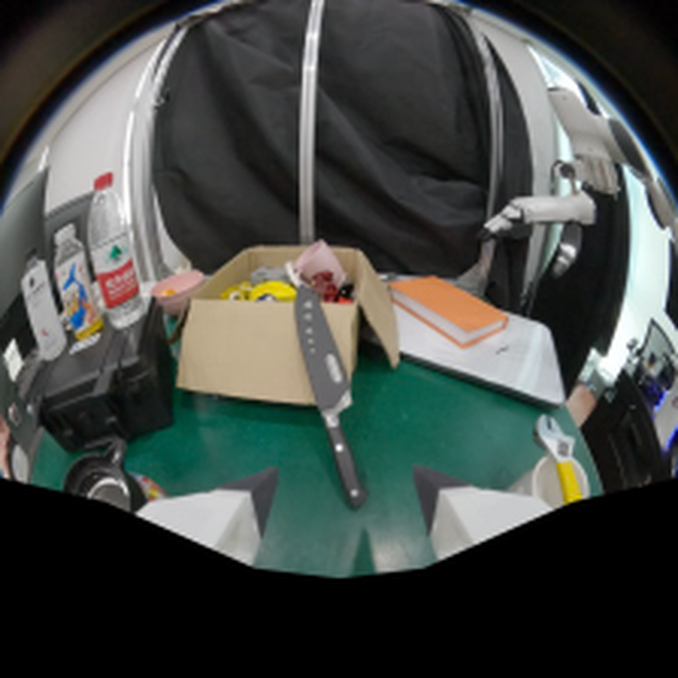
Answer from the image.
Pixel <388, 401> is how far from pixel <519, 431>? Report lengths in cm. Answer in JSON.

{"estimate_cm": 20.2}

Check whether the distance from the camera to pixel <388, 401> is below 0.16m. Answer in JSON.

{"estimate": false}

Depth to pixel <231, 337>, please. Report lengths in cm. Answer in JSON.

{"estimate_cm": 31.5}

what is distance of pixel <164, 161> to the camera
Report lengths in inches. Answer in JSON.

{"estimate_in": 19.8}

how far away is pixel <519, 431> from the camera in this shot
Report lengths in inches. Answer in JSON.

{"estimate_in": 11.7}

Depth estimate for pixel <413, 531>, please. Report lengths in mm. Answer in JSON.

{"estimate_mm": 205}

